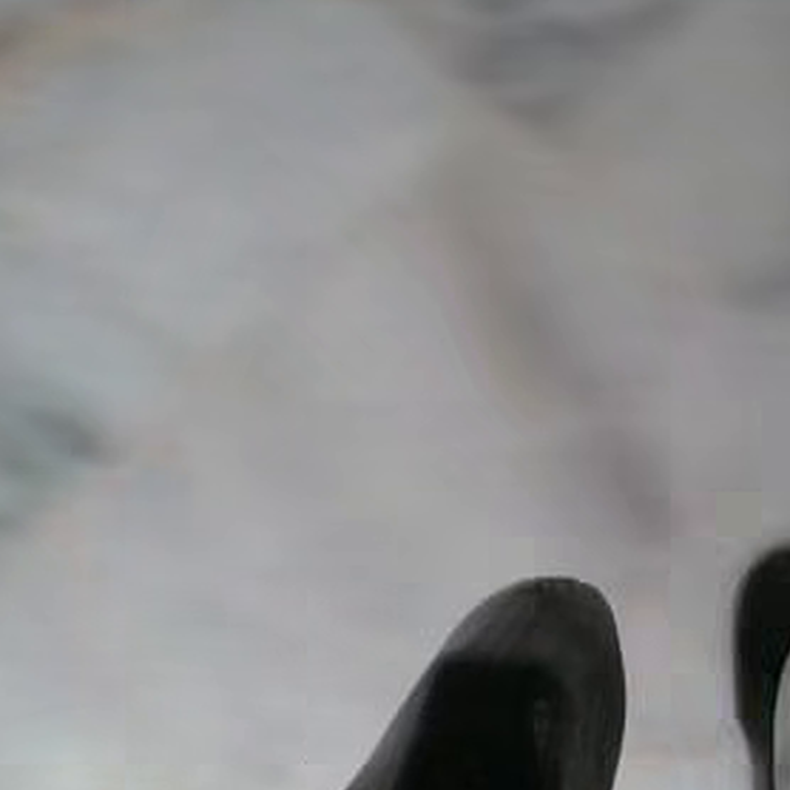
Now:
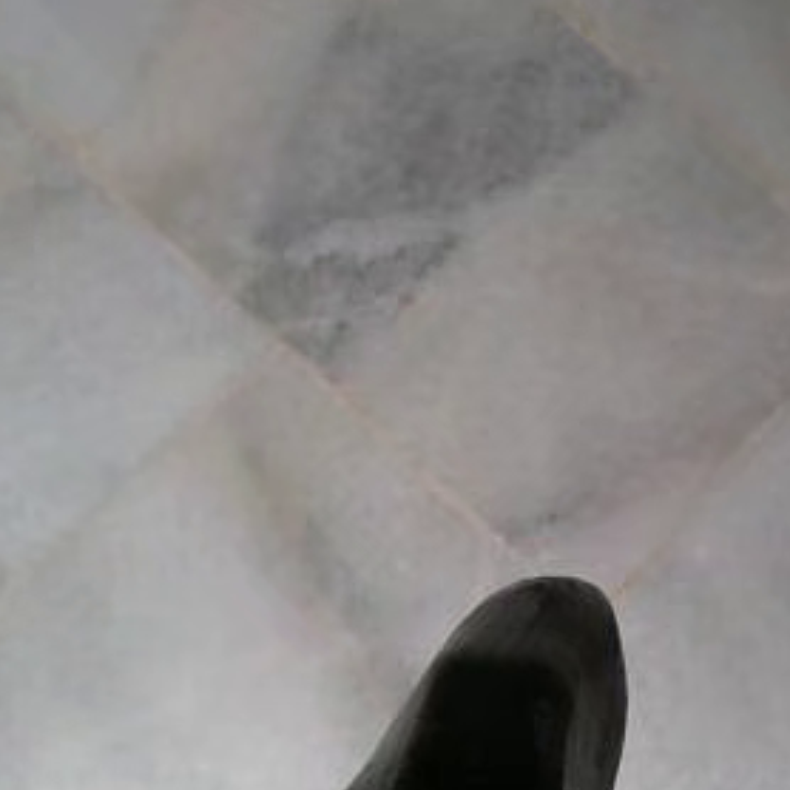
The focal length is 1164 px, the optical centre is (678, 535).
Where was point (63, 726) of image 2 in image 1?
[254, 519]
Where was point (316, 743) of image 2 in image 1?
[532, 524]
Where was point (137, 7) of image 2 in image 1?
out of view
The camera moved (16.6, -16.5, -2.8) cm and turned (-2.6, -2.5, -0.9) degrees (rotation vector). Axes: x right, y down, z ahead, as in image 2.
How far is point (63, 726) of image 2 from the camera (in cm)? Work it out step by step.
In image 1: (254, 519)
Lens distortion: small
Without the rotation = (254, 519) rotated by (2.6, 2.5, 0.9) degrees = (311, 461)
Parallax in y = 461 − 726 = -265 px
Pixels from centre = 461 − 535 = -74 px
Depth = (focal length × move down − pixels from centre × move ahead) / parallax = (1164 × (-16.5) − (-74) × (-2.8)) / (-265) = (-19206 − 207.2) / (-265) = -19413.2 / (-265) = 73.3 cm
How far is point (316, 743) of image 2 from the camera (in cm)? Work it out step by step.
In image 1: (532, 524)
Lens distortion: small
Without the rotation = (532, 524) rotated by (2.6, 2.5, 0.9) degrees = (584, 469)
Parallax in y = 469 − 743 = -274 px
Pixels from centre = 469 − 535 = -66 px
Depth = (focal length × move down − pixels from centre × move ahead) / parallax = (1164 × (-16.5) − (-66) × (-2.8)) / (-274) = (-19206 − 184.8) / (-274) = -19390.8 / (-274) = 70.8 cm
